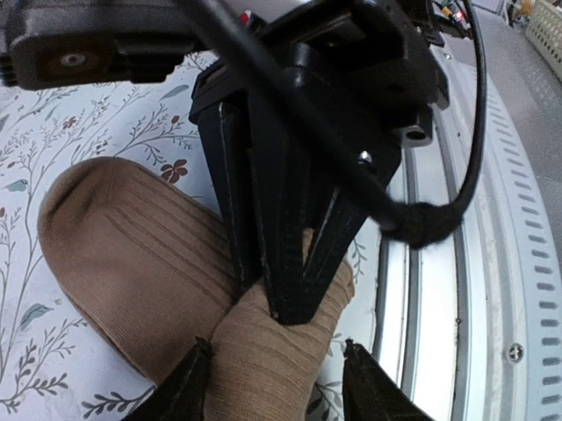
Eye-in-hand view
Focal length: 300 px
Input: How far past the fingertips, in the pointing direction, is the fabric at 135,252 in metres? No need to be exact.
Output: 0.04
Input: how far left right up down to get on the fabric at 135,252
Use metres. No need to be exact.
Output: 0.07 left, 0.01 up
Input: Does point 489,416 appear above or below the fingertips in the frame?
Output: below
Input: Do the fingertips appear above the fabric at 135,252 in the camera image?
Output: no
